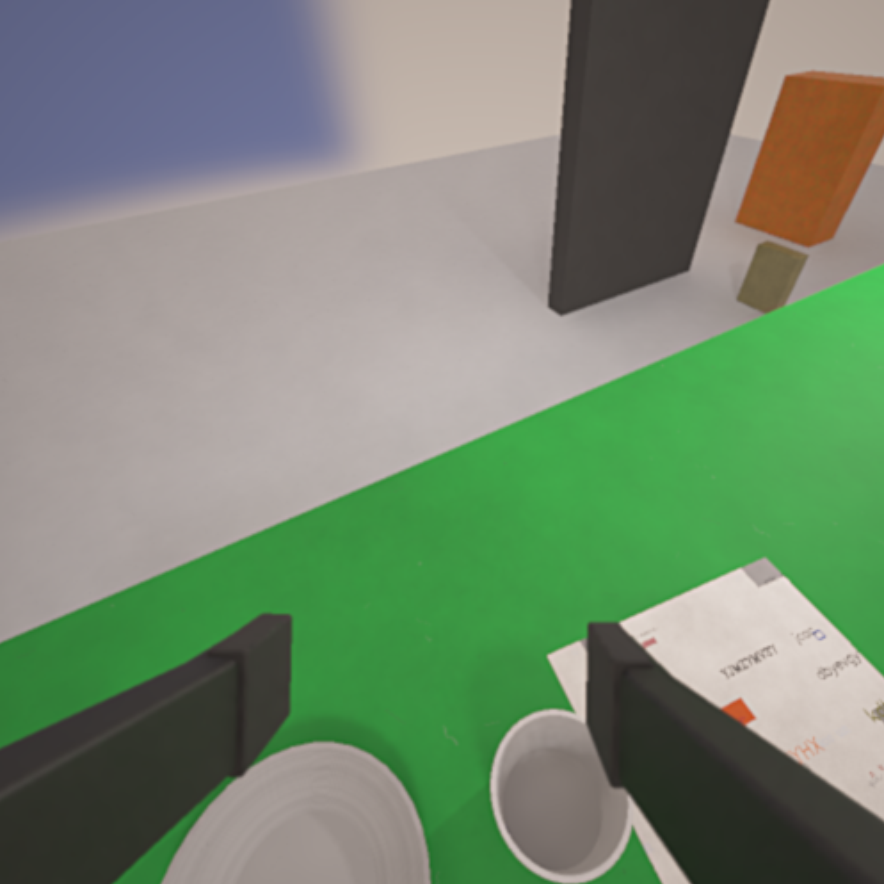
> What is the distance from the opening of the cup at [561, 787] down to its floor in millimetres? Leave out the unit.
61
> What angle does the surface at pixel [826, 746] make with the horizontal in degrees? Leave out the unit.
0
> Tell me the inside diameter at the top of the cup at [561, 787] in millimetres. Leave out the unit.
67
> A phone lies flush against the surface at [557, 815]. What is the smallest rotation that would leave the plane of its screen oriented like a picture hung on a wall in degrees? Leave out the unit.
90
